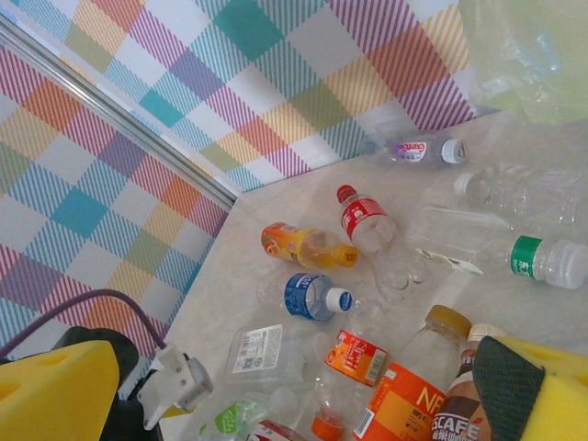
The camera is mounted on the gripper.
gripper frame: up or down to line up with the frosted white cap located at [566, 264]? down
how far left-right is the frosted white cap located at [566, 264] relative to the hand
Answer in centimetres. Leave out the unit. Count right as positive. 22.7
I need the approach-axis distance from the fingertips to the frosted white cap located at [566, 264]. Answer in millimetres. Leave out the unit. 184
